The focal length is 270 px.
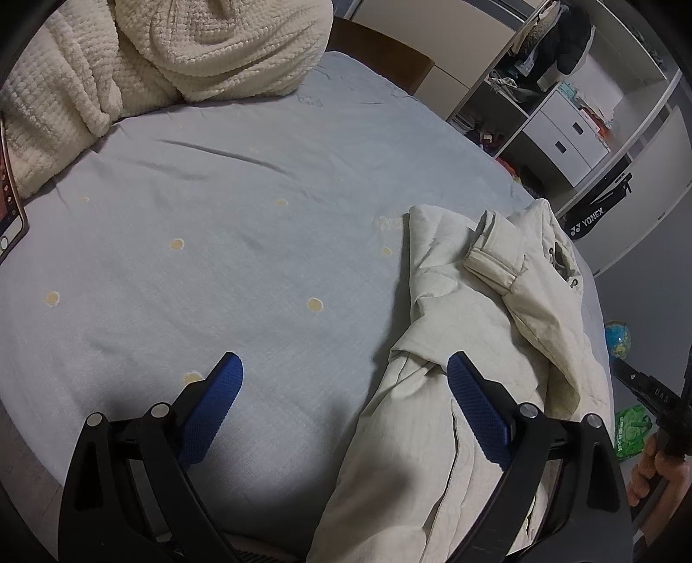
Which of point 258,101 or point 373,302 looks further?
point 258,101

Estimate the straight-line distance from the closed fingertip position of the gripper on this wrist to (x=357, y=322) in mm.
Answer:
95

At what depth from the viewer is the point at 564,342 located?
0.192 meters

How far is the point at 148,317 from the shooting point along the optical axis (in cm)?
15.0

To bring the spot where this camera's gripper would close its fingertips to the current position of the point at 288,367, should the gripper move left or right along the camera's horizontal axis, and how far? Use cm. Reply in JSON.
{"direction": "left", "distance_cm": 3.9}

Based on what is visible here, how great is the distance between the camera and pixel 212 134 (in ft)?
0.955

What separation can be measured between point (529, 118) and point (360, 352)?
169.7 centimetres

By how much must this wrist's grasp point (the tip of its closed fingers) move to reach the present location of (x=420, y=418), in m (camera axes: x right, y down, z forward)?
(0.047, 0.049, 0.016)

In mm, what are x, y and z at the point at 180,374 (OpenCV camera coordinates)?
(-107, 59, 143)

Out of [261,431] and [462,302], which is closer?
[261,431]

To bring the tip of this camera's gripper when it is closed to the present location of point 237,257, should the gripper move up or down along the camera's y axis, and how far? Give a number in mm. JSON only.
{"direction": "up", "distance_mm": 57}

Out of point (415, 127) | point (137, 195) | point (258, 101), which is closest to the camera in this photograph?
point (137, 195)

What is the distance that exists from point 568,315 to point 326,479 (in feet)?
0.918

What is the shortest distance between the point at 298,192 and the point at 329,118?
28.5cm

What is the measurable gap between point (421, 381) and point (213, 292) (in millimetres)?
165

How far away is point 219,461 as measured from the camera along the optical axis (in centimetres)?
12.4

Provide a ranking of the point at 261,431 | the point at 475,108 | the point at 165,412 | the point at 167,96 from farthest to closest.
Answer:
the point at 475,108, the point at 167,96, the point at 261,431, the point at 165,412

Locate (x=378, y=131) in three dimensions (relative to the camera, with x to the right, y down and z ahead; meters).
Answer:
(0.073, -0.330, 0.507)

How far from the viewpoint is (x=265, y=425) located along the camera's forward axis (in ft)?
0.491

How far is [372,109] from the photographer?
585 mm

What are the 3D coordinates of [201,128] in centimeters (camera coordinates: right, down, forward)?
(-20.4, -22.1, 29.0)

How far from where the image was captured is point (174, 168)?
0.233 meters

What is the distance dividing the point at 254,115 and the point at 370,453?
1.561 feet

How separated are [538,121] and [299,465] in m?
1.799

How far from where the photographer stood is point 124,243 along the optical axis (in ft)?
0.544

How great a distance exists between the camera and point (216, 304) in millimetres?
180

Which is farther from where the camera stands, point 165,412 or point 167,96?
point 167,96
